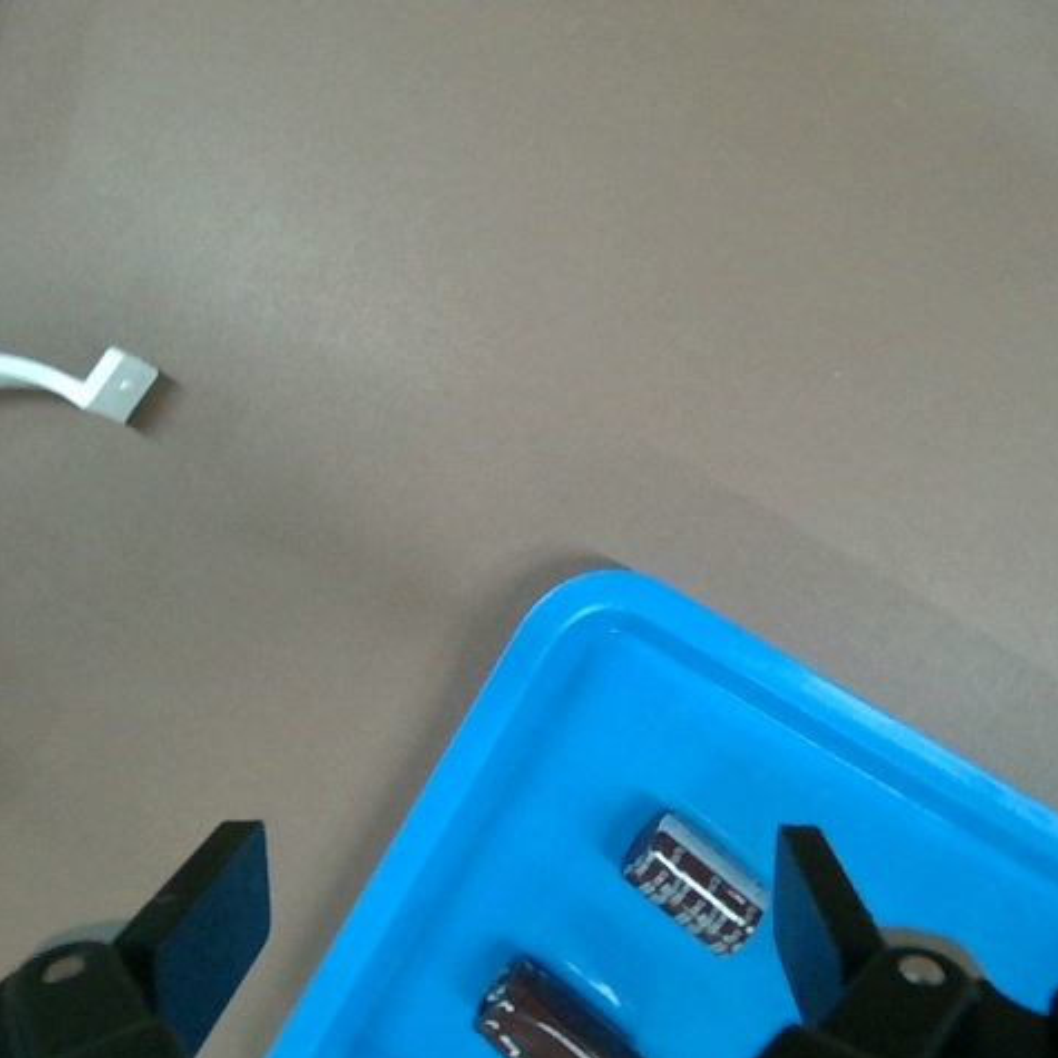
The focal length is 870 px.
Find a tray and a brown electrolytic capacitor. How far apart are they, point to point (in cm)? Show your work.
Tray: pixel (629, 707), depth ≈ 32.8 cm
Brown electrolytic capacitor: pixel (673, 867), depth ≈ 30.0 cm
Gap in the image plane ≈ 5.3 cm
Depth gap = 32.8 - 30.0 = 2.8 cm
Total distance = √(gap in the image plane² + depth gap²) = √(5.3² + 2.8²) = 6.0 cm
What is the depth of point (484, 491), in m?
0.332
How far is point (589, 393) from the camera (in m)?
0.329
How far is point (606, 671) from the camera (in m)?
0.328
